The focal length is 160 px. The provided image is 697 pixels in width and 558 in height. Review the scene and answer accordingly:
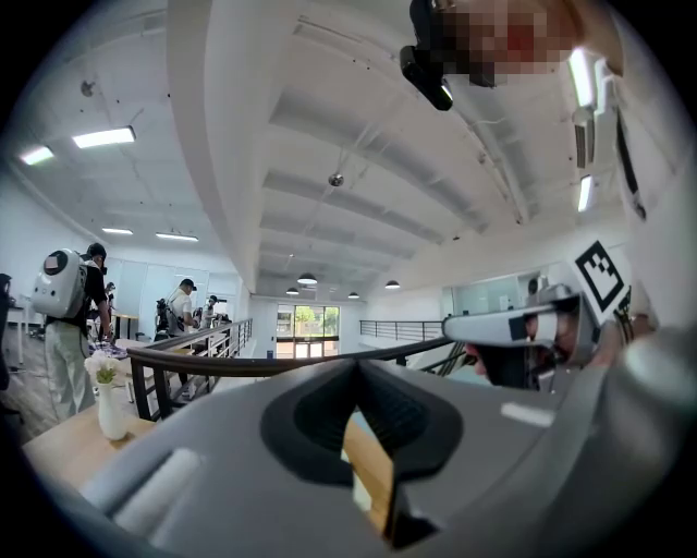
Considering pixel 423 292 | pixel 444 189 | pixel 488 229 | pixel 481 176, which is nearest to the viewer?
pixel 481 176

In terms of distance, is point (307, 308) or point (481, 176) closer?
point (481, 176)

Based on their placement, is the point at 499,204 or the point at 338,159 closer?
the point at 338,159

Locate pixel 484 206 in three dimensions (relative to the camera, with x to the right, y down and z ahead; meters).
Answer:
(3.144, -1.766, 3.165)

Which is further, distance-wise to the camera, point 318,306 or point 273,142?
point 318,306

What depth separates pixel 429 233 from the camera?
479.2 centimetres

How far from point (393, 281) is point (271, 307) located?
4.96 metres

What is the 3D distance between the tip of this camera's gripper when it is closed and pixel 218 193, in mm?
1636

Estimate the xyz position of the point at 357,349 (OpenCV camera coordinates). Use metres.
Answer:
(0.198, 3.188, 7.197)

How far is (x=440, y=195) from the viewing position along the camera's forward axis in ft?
9.80

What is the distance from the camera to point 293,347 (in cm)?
634.3

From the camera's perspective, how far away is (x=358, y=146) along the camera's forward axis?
79.96 inches

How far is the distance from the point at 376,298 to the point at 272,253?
183.58 inches

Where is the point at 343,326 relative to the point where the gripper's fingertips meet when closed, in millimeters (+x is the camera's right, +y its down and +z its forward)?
(-446, 2037, 7076)

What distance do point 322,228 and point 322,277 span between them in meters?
2.90

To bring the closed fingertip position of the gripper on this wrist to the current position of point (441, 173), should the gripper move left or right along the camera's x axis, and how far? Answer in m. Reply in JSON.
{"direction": "right", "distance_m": 1.580}

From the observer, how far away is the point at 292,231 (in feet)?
13.51

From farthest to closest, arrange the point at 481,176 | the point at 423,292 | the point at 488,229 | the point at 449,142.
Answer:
the point at 423,292 → the point at 488,229 → the point at 481,176 → the point at 449,142

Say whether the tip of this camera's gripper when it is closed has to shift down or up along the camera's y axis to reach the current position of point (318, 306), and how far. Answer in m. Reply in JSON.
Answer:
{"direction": "down", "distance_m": 1.126}

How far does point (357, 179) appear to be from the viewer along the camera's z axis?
2260mm

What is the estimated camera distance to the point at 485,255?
4313 mm

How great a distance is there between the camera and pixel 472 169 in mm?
2223

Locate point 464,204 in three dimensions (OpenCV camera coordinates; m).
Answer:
(2.591, -1.763, 3.228)

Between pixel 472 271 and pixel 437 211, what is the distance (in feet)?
7.91

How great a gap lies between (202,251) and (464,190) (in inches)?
269.95

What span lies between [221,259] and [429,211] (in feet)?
19.27

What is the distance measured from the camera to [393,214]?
13.144 feet
